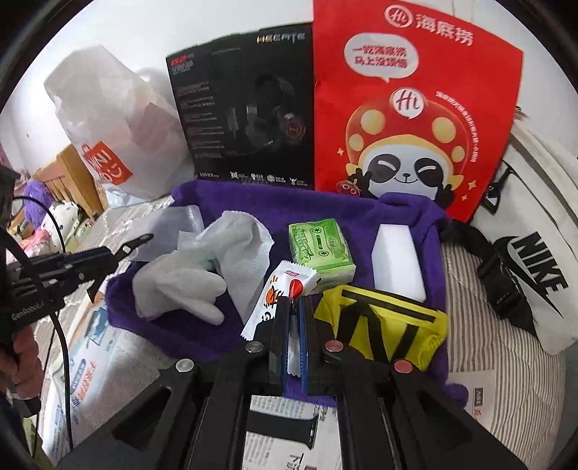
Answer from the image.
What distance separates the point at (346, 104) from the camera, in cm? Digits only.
20.1
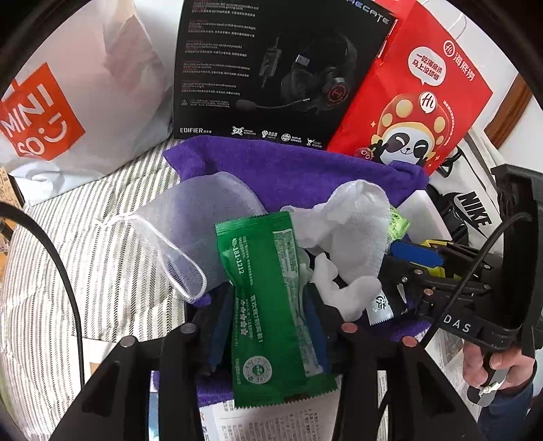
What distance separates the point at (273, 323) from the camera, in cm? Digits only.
11.0
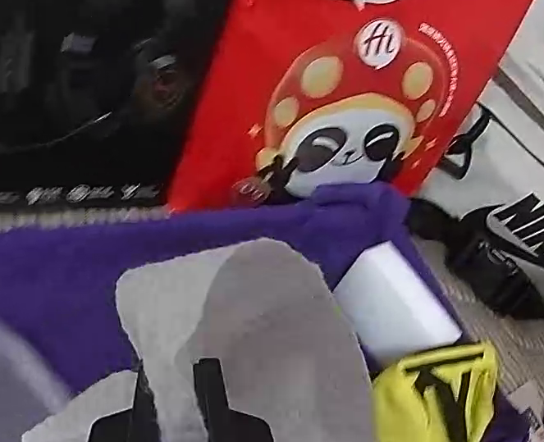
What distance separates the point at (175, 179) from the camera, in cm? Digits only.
33.7
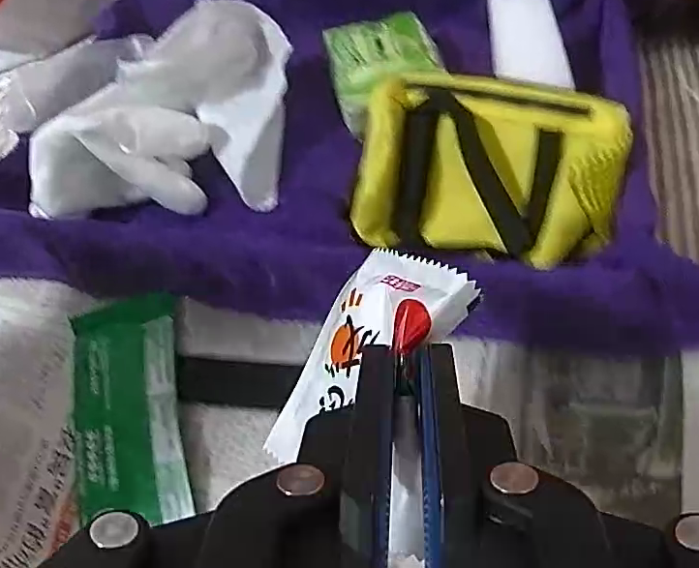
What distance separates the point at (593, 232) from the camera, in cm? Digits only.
20.8
